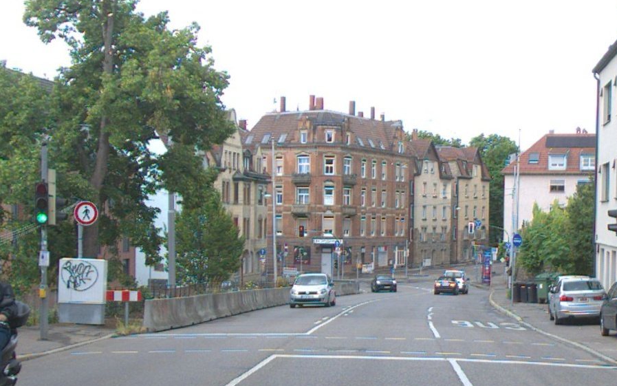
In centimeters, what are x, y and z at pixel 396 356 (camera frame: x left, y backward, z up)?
(-170, -2146, -302)

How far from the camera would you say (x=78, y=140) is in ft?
123

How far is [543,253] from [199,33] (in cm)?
1898

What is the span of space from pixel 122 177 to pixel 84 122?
8.42 ft

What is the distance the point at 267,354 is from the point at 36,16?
20.5m

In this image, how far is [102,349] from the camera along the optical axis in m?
23.6

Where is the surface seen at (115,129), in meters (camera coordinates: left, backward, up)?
(5.98, -35.77, 1.86)

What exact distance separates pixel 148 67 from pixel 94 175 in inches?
152

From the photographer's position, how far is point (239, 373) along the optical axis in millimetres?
17213

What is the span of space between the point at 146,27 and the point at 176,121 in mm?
3313

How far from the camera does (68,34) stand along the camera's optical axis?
39.2m

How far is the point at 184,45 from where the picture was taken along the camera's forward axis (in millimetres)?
36779

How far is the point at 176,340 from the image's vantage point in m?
26.5

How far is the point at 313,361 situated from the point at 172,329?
11580mm

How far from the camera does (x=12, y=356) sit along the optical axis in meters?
13.5

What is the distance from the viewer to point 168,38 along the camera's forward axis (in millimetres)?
36772

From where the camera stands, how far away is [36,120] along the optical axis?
38.3 meters

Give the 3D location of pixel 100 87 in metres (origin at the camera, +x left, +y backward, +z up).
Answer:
(7.03, -39.08, 3.38)
